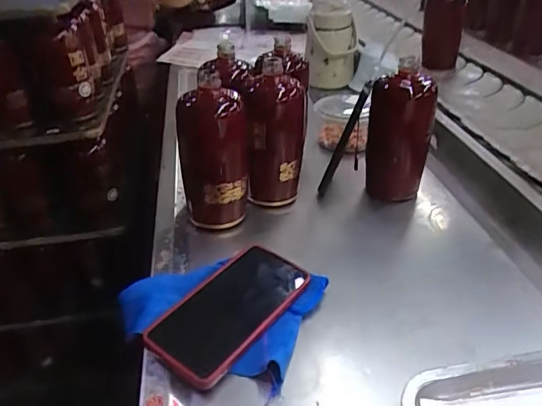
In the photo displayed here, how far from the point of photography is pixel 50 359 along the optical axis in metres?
1.12

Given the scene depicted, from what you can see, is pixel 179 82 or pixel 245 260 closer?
pixel 245 260

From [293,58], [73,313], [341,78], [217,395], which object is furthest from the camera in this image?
[341,78]

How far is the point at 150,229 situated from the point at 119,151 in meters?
0.15

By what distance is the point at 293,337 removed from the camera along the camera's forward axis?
46.7 centimetres

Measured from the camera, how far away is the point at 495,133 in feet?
2.77

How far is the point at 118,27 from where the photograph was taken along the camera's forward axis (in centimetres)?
118.1

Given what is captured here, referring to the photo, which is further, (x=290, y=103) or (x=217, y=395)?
(x=290, y=103)

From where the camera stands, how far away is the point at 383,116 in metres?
0.72

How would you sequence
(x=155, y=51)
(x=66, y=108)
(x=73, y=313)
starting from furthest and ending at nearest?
(x=155, y=51) → (x=73, y=313) → (x=66, y=108)

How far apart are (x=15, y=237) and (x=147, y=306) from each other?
59.6 centimetres

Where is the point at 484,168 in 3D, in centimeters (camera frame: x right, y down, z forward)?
(32.5, -5.3, 75.3)

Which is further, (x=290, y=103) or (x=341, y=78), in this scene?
(x=341, y=78)

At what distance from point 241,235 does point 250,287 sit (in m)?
0.14

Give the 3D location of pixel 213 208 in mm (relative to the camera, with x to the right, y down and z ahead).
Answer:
(-71, 7, 614)

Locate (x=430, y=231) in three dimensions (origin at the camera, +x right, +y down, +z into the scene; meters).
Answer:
(0.211, 0.038, 0.654)

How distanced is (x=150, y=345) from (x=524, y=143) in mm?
684

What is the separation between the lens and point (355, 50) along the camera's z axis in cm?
117.0

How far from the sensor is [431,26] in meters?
1.09

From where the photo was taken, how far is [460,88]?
1.05 meters

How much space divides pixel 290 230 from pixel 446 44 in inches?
26.66

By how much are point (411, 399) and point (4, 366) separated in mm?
1034

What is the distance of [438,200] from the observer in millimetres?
716
